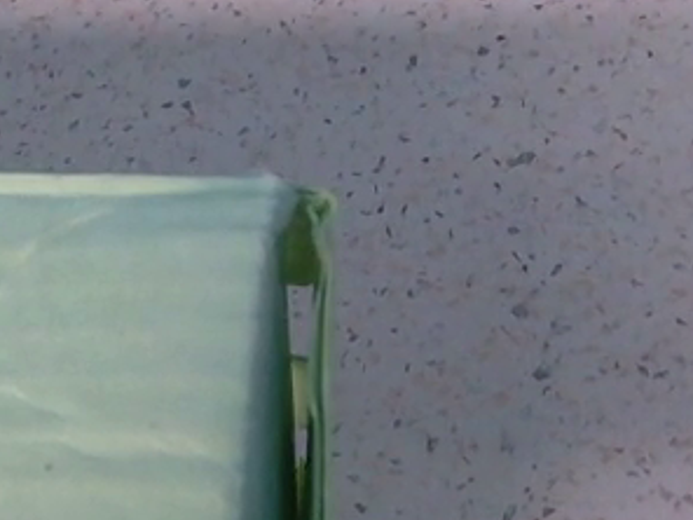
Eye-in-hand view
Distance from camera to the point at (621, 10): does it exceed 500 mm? Nope
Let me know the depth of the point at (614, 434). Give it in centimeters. Roughly 22 cm from the viewpoint.
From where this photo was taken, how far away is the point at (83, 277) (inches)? The depth is 3 in.
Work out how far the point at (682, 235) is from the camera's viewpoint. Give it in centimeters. Looks like 23 cm.
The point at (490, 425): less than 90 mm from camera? Nope
